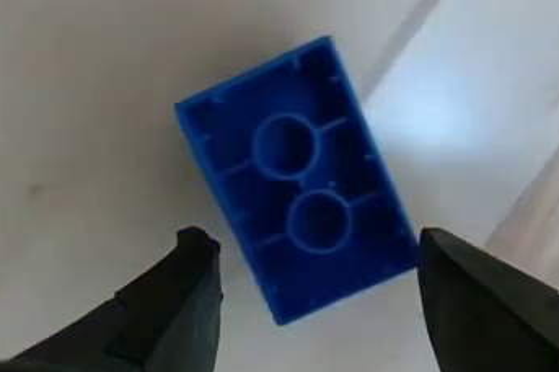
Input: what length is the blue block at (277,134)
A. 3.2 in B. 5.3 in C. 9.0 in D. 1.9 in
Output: D. 1.9 in
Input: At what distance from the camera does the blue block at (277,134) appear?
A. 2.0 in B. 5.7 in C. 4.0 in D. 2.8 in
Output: C. 4.0 in
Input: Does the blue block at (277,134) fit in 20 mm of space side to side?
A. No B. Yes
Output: A. No
